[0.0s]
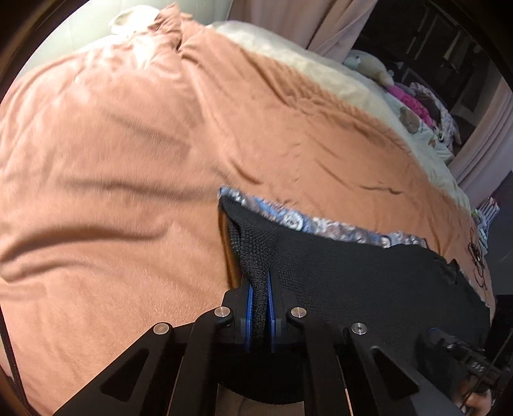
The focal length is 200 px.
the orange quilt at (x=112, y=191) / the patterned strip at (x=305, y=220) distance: 20 cm
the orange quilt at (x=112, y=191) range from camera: 13 cm
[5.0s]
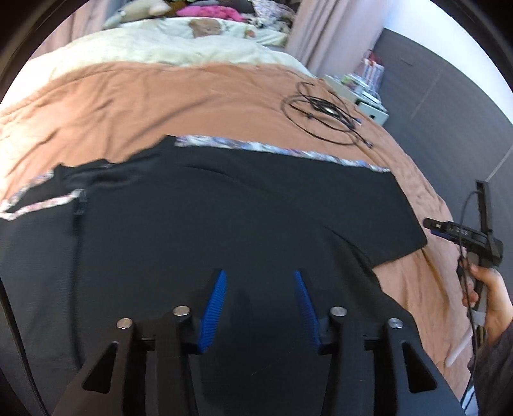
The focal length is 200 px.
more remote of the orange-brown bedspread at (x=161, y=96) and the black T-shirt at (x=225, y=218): the orange-brown bedspread
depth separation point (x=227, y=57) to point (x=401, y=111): 51 cm
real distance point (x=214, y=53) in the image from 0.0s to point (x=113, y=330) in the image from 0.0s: 46 cm
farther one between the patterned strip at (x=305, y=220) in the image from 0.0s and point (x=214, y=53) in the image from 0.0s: point (x=214, y=53) in the image from 0.0s
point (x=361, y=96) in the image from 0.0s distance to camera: 43 cm
